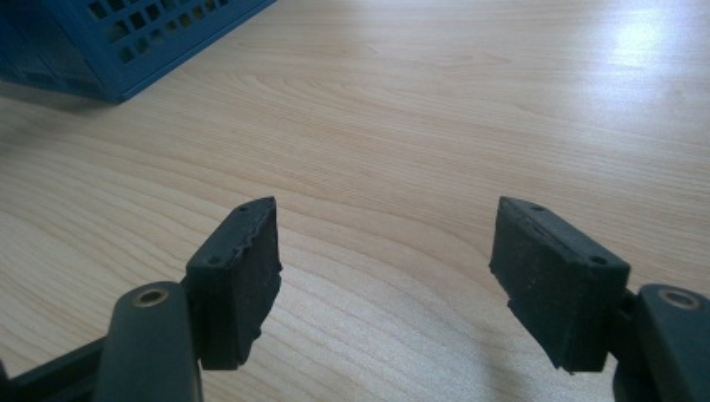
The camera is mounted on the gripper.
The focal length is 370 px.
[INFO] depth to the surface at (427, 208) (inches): 7
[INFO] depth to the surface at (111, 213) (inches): 8
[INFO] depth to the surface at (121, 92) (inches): 12
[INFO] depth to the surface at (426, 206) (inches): 7
